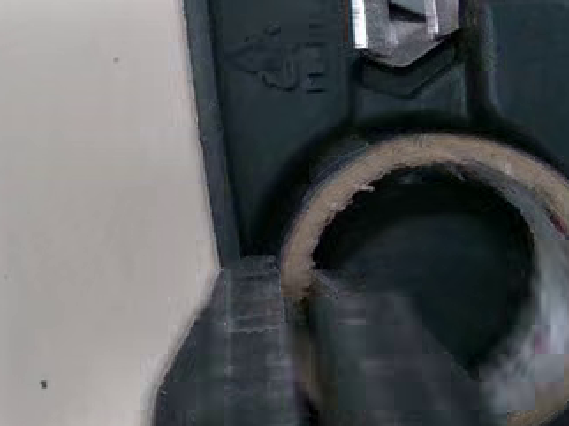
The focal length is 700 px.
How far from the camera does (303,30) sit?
123 mm

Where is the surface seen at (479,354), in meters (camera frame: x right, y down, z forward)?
(0.035, 0.025, 0.126)

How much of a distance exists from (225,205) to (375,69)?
0.114ft

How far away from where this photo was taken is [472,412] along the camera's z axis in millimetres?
70

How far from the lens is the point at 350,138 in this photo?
121 millimetres

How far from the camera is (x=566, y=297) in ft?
0.38

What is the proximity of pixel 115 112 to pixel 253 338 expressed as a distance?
0.257 feet

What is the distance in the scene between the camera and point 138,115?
142 millimetres

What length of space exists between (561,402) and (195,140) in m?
0.08

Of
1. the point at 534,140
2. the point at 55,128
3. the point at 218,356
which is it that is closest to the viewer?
the point at 218,356

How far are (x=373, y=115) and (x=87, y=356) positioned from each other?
0.07m

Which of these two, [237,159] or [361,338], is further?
[237,159]

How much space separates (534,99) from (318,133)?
36 millimetres

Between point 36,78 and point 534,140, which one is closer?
point 534,140

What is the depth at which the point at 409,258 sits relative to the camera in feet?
0.41

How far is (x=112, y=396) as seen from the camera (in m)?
0.14

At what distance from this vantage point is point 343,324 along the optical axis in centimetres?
8.7

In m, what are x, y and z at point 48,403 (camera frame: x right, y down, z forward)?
(-0.048, 0.038, 0.137)

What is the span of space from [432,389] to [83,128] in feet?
0.32

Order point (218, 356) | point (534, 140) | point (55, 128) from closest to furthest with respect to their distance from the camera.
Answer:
point (218, 356), point (534, 140), point (55, 128)

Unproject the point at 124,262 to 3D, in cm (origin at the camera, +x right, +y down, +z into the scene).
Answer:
(-3.2, 1.0, 13.9)

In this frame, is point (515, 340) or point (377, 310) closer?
point (377, 310)

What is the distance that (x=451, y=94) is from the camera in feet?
0.40
